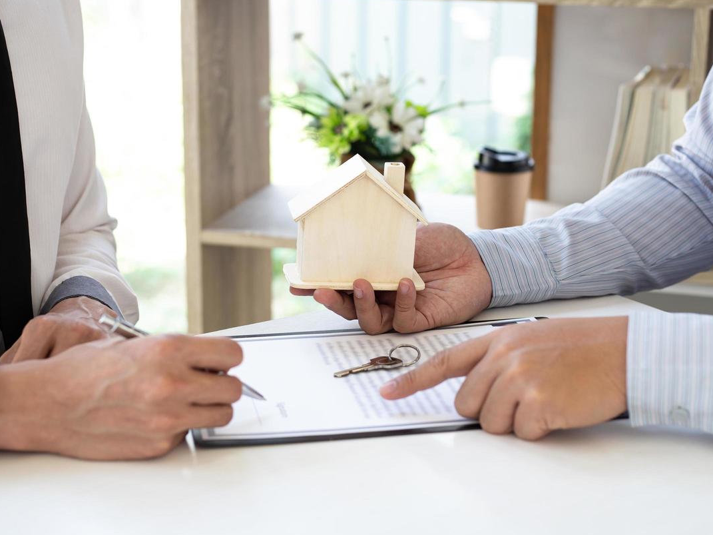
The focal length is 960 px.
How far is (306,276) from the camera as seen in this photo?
104 cm

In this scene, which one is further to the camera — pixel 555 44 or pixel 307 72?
pixel 307 72

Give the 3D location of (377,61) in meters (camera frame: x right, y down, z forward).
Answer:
(0.07, -0.68, 3.16)

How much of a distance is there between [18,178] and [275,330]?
0.32 metres

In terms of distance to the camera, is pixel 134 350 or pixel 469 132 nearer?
pixel 134 350

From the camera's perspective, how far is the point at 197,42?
79.8 inches

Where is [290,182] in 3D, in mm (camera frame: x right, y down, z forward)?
(-249, -322, 3613)

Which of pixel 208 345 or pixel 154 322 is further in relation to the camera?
pixel 154 322

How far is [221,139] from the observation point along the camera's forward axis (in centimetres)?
221

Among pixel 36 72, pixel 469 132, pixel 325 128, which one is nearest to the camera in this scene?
pixel 36 72

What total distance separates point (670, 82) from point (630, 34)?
0.25 meters

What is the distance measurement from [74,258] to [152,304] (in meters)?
2.65

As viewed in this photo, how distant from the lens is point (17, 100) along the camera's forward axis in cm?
107

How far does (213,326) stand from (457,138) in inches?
51.0

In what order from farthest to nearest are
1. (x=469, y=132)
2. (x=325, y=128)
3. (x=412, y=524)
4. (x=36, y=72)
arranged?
1. (x=469, y=132)
2. (x=325, y=128)
3. (x=36, y=72)
4. (x=412, y=524)

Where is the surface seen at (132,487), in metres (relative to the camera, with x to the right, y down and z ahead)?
(-0.18, 0.17, 0.75)

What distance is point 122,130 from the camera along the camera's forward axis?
3753mm

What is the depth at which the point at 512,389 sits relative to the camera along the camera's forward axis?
32.3 inches

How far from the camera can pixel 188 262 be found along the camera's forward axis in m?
2.20

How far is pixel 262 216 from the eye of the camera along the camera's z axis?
2245 millimetres

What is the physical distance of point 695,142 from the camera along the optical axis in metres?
1.31

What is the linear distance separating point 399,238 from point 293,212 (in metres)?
0.12

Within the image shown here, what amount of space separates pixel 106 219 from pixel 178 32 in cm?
246
